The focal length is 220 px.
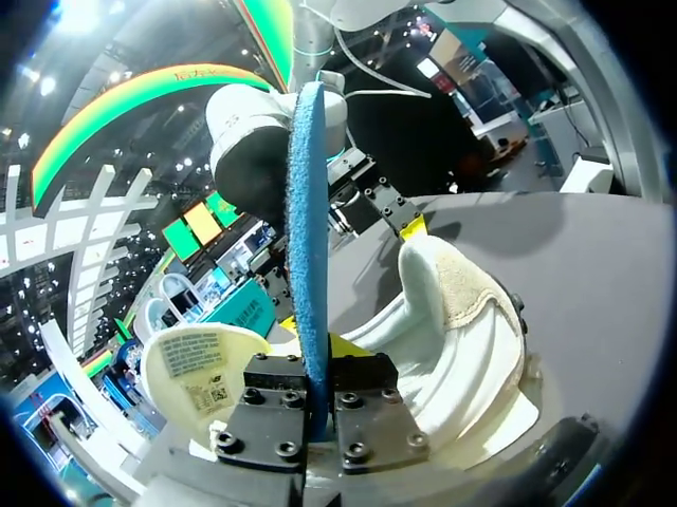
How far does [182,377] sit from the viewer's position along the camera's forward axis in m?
0.081

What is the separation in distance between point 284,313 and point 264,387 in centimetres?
9.6

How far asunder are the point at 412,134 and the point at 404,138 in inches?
4.13

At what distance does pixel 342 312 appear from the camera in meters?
0.391

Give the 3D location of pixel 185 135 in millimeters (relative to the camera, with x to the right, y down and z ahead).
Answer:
(-3688, -2978, 4324)

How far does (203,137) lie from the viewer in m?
4.850

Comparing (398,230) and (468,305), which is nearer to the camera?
(468,305)

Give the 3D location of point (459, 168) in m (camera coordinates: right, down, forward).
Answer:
(1.601, -1.019, 2.281)

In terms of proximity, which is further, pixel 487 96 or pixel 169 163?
pixel 169 163

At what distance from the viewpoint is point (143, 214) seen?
510.0cm

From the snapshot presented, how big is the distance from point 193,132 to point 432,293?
21.008 feet

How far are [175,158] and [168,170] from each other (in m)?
0.478

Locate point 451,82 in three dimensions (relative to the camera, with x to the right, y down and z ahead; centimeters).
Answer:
(283.2, -391.8, 350.1)

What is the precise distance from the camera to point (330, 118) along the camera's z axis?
0.268 metres

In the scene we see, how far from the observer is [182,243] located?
18.936 ft

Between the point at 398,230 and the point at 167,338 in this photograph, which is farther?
the point at 398,230

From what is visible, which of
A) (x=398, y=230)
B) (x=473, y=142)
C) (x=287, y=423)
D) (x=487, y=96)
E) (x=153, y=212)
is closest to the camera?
(x=287, y=423)

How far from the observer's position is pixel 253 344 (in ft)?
0.355

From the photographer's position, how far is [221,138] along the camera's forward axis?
4.89 inches

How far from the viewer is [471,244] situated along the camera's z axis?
267 mm

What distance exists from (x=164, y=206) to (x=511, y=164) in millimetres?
8331

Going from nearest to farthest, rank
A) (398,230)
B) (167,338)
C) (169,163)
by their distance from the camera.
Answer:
(167,338), (398,230), (169,163)

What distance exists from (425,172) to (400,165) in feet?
1.108
